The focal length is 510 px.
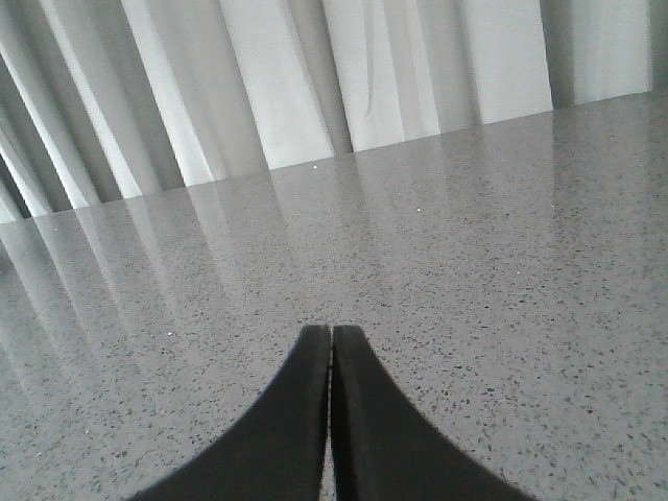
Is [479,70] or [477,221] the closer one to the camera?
[477,221]

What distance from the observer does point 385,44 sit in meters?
0.671

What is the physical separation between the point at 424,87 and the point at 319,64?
14.7 centimetres

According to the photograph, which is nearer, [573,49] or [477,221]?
[477,221]

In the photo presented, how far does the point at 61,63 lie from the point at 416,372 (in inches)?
27.64

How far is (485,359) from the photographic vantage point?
278 millimetres

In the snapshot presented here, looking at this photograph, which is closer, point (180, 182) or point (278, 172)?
point (278, 172)

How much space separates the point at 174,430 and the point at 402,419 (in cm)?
24.2

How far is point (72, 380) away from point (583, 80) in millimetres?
684

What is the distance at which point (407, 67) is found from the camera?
69.0 centimetres

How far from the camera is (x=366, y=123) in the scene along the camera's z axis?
72.9 centimetres

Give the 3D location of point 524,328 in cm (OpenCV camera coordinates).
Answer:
(11.1, 5.1, 29.5)

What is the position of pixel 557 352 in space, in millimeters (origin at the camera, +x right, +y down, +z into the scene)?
(119, 60, 271)

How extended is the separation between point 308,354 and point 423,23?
646 millimetres

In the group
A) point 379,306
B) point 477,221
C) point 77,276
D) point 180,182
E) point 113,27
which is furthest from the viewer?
point 180,182

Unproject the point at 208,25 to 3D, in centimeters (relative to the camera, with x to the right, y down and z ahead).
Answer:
(-16.8, -29.3, 71.3)

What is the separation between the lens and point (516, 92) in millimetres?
692

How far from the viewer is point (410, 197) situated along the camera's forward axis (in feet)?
1.726

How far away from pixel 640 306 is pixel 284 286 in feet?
0.795

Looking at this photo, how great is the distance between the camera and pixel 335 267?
421mm

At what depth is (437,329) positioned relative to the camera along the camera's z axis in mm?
313

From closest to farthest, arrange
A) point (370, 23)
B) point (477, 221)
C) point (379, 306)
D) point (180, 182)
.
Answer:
point (379, 306)
point (477, 221)
point (370, 23)
point (180, 182)

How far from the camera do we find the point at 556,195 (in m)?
0.448
